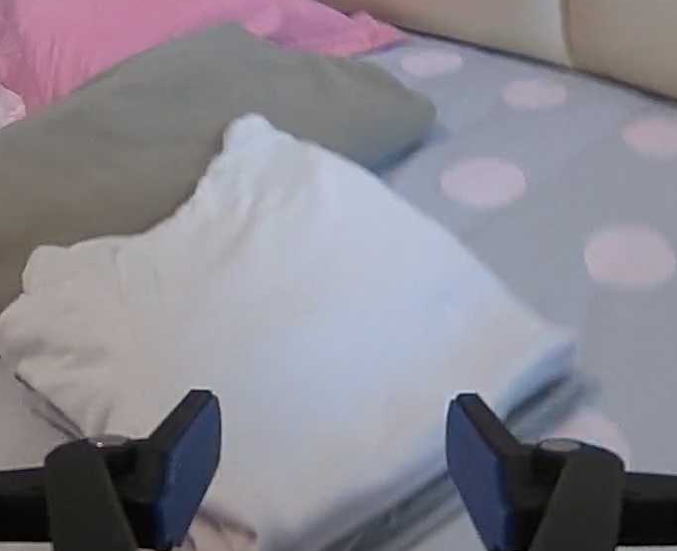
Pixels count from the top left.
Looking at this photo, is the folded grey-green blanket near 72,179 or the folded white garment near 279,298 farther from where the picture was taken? The folded grey-green blanket
